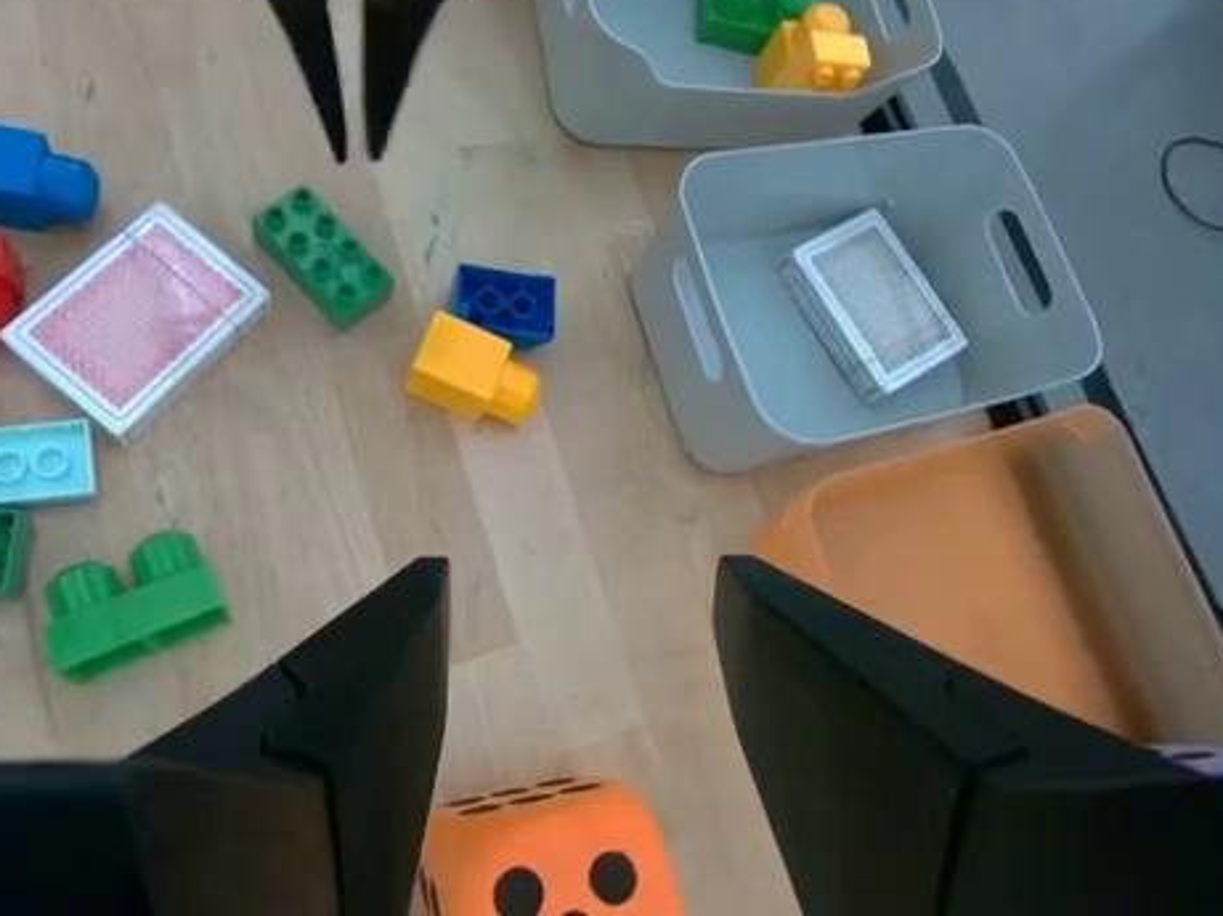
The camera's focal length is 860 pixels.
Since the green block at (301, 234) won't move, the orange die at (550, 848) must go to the left in the image to meet it.
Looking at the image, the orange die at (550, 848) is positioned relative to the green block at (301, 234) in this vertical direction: down.
